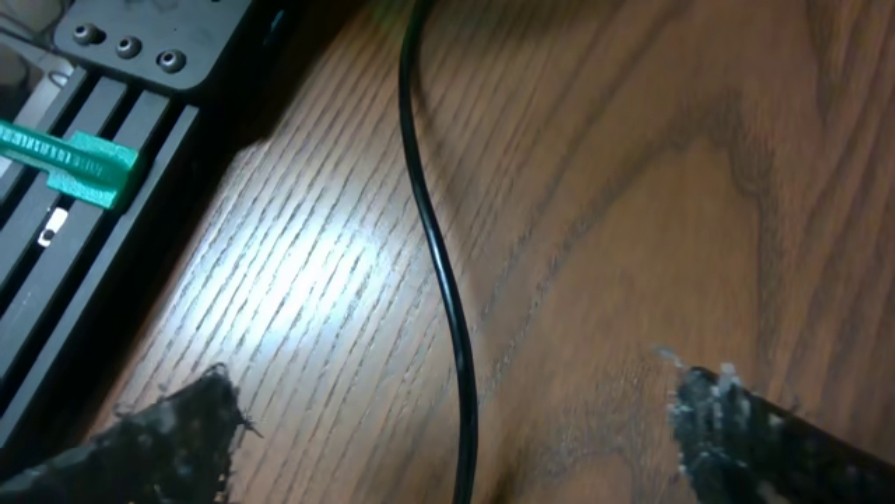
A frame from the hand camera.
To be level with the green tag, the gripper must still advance 0.074 metres.
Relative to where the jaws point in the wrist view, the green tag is 0.036 metres up.
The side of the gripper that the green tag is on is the left.
